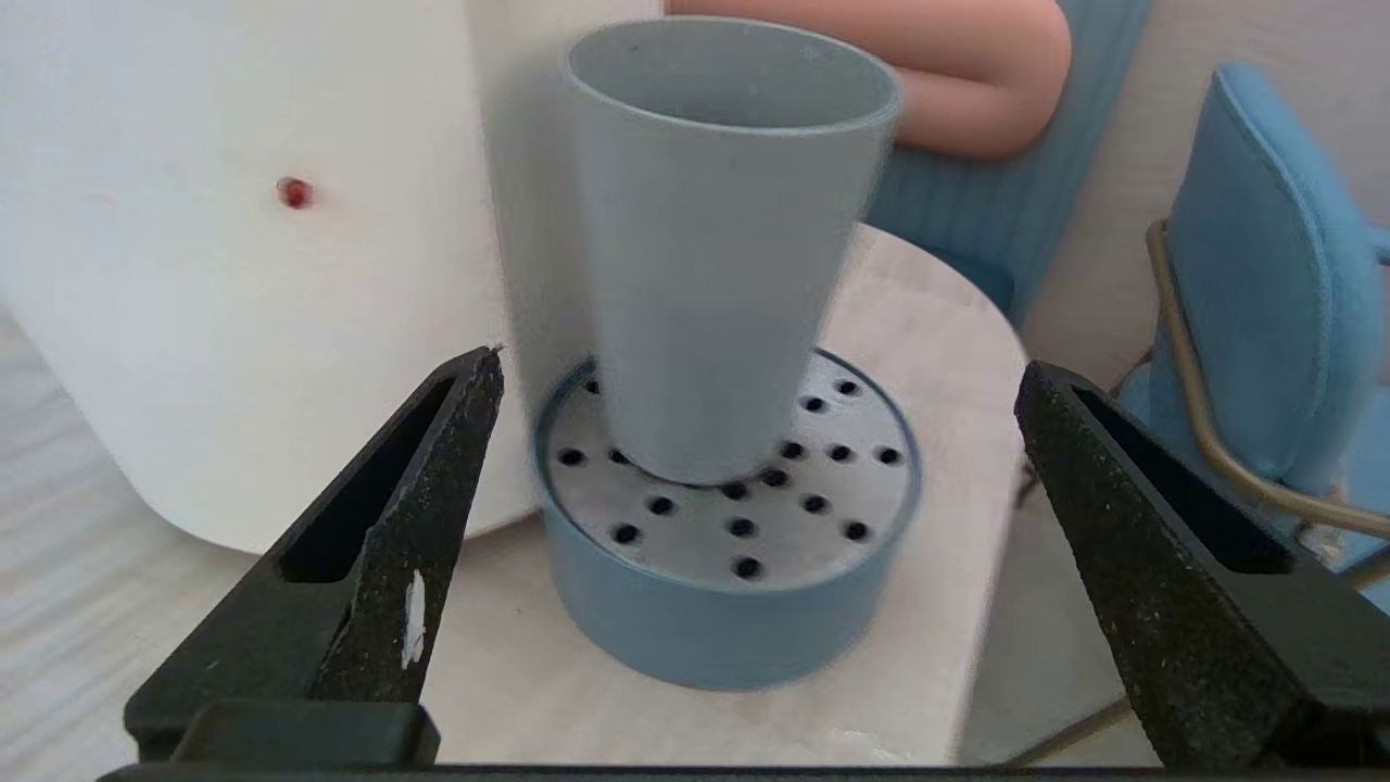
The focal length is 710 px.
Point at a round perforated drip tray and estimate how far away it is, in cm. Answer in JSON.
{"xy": [717, 577], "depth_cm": 18.4}
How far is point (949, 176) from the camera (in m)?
1.038
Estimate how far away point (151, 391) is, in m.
0.187
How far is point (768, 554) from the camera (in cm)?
19.0
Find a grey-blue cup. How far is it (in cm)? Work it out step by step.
Pixel: (702, 322)
Edge pixels: (586, 261), (851, 234)
Size in pixels = sqrt((851 - 586)**2 + (261 - 234)**2) = 266 px
True size ~ 6.2 cm
Distance = focal length * true size / size in pixels = 710 * 6.2 / 266 = 16.5 cm
